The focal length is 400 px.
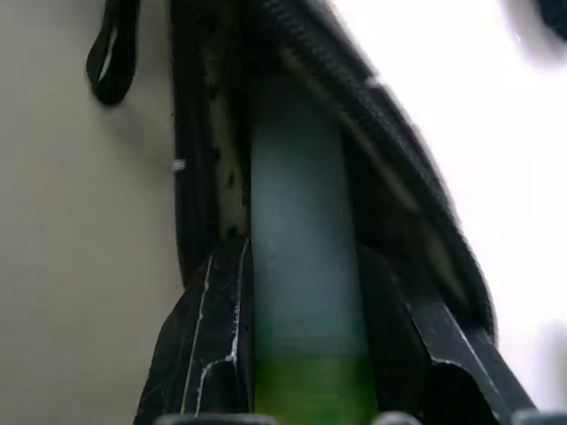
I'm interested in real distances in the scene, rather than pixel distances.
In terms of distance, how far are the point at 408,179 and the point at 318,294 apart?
0.113 ft

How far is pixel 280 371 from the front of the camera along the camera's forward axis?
0.081 m

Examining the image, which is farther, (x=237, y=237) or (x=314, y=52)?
(x=237, y=237)

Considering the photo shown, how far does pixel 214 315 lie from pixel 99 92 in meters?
0.094

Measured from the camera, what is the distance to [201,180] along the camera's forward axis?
86 millimetres

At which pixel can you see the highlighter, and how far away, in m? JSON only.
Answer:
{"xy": [302, 266], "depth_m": 0.091}

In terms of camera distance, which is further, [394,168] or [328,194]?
[328,194]

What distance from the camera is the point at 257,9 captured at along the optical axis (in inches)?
2.52

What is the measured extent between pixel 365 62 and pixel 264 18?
18 millimetres

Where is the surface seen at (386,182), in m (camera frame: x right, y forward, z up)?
(0.019, 0.076, 0.006)

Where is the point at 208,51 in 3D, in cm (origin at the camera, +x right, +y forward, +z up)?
(-1.5, 7.9, 3.3)

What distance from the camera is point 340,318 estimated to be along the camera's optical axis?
8.6 centimetres

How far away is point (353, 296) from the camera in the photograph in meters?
0.087

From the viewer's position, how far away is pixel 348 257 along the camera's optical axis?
0.090 m

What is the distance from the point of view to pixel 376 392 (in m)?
0.079

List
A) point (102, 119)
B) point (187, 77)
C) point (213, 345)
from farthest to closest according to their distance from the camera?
point (102, 119)
point (187, 77)
point (213, 345)

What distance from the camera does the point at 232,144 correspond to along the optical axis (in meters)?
0.094

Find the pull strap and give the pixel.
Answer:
(112, 48)

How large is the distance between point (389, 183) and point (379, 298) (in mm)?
22
